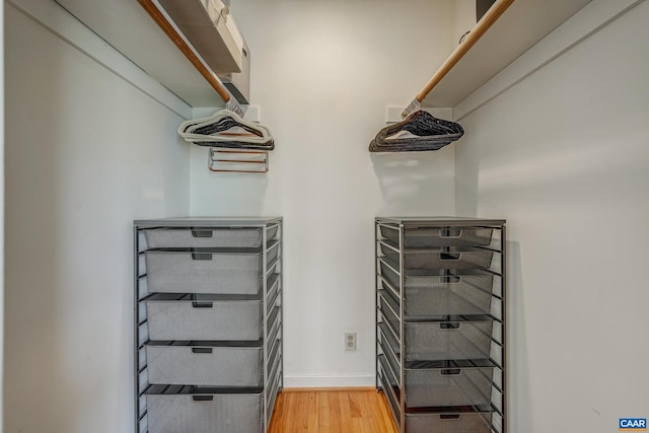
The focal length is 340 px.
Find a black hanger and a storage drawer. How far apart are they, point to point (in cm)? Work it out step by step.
Black hanger: at (419, 134), depth ≈ 156.3 cm
Storage drawer: at (207, 237), depth ≈ 128.0 cm
Gap in the image plane ≈ 97.9 cm
Depth gap = 156.3 - 128.0 = 28.3 cm
Straight-line distance = sqrt(gap in the image plane^2 + depth gap^2) = sqrt(97.9^2 + 28.3^2) = 101.9 cm
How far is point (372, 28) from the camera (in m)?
1.779
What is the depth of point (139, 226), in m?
1.273
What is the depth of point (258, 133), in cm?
153.5
